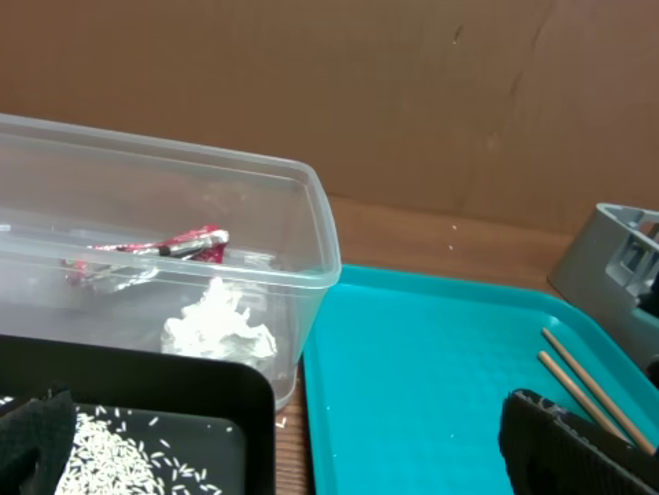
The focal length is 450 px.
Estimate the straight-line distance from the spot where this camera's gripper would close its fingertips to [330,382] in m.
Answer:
0.244

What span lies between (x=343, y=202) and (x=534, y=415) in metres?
0.545

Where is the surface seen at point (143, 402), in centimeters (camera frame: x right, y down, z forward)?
(-11.5, 9.5, 26.4)

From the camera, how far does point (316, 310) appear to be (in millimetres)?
269

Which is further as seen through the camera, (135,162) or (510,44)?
(510,44)

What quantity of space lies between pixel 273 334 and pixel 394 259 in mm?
268

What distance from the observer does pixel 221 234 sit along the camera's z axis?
0.385 metres

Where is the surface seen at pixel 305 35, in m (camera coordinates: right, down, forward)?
(-0.029, -0.251, 0.525)

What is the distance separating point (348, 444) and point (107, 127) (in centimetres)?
49.0

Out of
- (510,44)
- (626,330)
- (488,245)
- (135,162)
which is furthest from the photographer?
(488,245)

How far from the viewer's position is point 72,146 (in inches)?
14.23

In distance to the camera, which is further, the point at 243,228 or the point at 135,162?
the point at 243,228

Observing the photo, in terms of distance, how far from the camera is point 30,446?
0.075 metres

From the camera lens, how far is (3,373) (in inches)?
9.58

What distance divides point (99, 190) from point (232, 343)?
21.3cm

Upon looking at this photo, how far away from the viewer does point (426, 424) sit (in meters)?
0.319

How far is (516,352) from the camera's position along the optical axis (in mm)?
416

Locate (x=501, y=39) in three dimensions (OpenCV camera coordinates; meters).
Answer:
(0.206, -0.251, 0.555)

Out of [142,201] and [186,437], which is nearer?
[186,437]

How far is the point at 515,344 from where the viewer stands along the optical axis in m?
0.426

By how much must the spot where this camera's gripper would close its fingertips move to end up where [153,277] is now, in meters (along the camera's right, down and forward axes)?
(-0.087, -0.018, 0.141)

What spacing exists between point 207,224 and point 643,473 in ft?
1.269

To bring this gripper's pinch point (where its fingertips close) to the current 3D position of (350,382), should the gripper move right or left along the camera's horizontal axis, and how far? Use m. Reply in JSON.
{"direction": "right", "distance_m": 0.025}

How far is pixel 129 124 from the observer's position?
55.4 centimetres

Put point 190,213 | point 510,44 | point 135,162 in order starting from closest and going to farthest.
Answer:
point 135,162 < point 190,213 < point 510,44

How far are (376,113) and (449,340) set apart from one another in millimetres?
313

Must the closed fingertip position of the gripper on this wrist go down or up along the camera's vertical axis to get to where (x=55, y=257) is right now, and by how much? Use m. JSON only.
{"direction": "up", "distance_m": 0.029}
